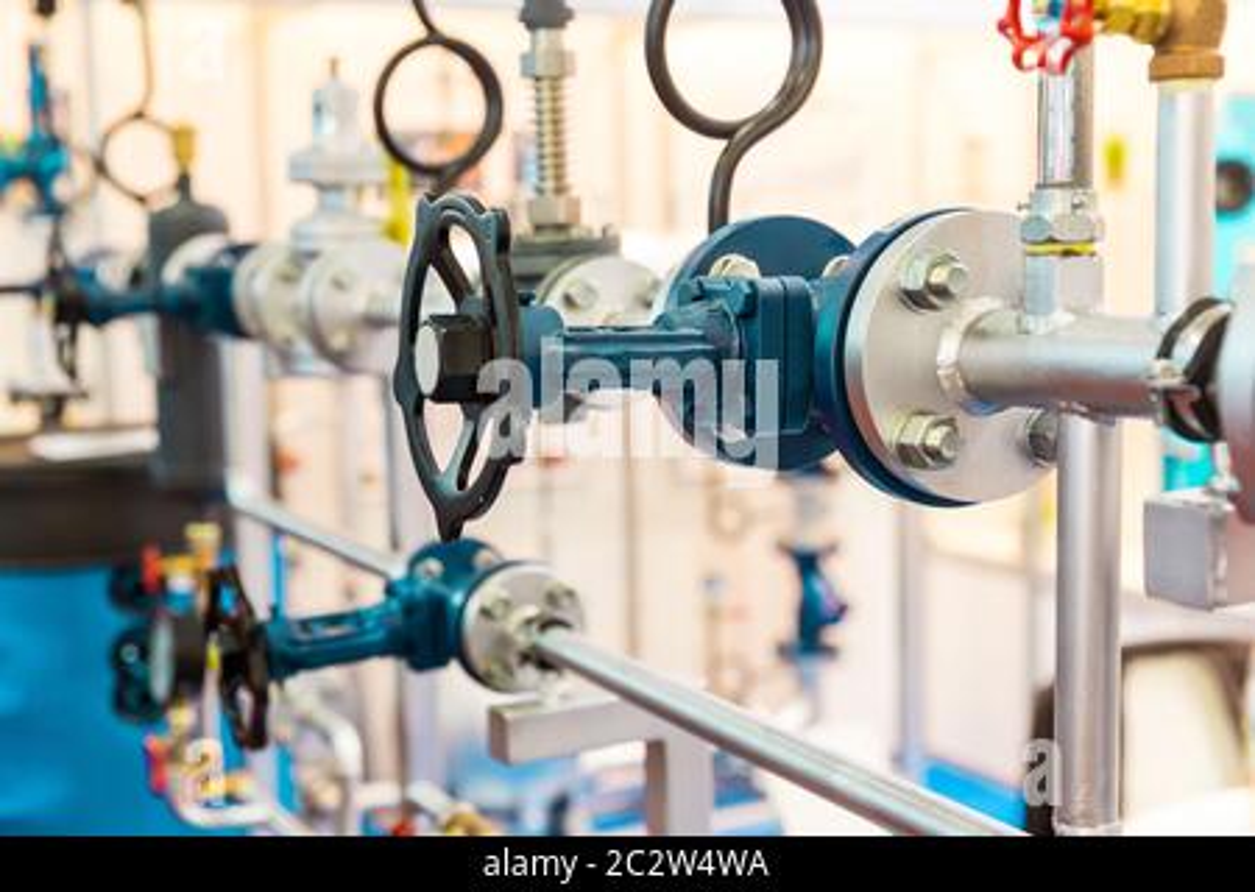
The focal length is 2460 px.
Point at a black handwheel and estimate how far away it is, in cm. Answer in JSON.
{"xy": [464, 360], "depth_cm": 113.5}
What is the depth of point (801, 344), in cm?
117.0
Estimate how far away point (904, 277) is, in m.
1.123
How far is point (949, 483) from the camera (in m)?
1.146
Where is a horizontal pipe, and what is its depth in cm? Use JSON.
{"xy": [765, 742], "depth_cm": 136.7}
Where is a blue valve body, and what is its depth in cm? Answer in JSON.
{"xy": [715, 347], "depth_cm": 117.8}
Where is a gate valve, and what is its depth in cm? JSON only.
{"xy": [673, 358], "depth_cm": 117.6}
